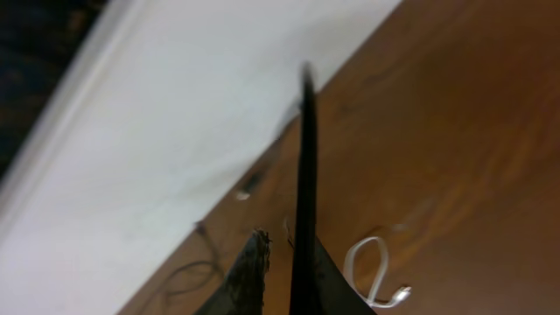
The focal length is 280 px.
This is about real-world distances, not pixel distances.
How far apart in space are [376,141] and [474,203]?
17.4 cm

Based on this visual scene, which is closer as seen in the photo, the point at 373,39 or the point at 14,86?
the point at 373,39

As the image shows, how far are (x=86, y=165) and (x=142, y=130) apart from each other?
108 mm

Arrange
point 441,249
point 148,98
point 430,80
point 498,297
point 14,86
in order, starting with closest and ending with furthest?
point 498,297, point 441,249, point 148,98, point 430,80, point 14,86

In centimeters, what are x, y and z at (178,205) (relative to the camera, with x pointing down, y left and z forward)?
(11.1, 22.2, 64.0)

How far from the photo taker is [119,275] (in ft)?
2.340

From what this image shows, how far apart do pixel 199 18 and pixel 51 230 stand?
18.51 inches

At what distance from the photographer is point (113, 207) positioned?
1.817 feet

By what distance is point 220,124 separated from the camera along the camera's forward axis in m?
0.543

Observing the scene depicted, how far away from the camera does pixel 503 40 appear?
0.423 m

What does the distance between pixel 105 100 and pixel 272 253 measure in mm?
397

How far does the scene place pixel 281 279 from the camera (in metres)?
0.537

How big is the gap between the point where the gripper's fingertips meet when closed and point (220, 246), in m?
0.601

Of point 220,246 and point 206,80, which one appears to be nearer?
point 206,80

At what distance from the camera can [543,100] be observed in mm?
376

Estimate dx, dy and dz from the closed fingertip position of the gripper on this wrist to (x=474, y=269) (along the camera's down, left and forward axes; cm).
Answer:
(11.5, -26.0, 27.5)

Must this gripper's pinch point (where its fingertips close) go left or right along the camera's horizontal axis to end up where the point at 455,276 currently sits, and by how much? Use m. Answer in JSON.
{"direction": "right", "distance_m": 0.241}

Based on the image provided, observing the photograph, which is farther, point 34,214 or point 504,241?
point 34,214

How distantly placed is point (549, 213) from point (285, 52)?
43.6 centimetres

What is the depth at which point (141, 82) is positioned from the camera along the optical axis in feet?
1.372

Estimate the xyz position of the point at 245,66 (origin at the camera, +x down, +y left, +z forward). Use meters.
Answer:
(-0.153, 0.054, 0.483)

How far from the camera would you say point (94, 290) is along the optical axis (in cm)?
70.7

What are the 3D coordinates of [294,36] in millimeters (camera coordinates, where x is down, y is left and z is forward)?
(-206, -29, 489)

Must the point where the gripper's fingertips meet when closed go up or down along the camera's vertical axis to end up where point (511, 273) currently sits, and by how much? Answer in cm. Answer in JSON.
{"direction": "down", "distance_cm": 11.1}

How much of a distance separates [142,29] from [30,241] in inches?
17.66

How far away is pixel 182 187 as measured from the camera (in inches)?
23.96

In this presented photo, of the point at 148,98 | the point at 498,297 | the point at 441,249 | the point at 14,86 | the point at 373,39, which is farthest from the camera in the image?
the point at 14,86
